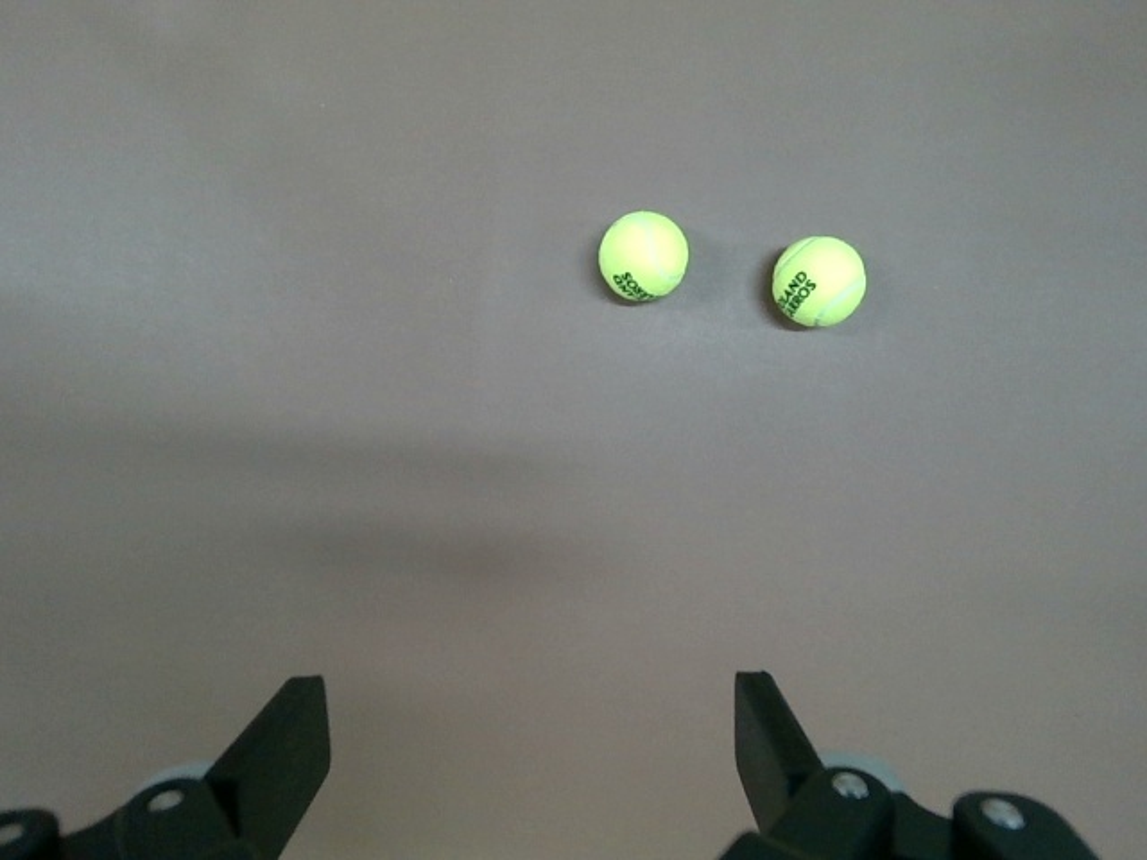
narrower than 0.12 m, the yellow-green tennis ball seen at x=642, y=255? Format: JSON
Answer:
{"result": true}
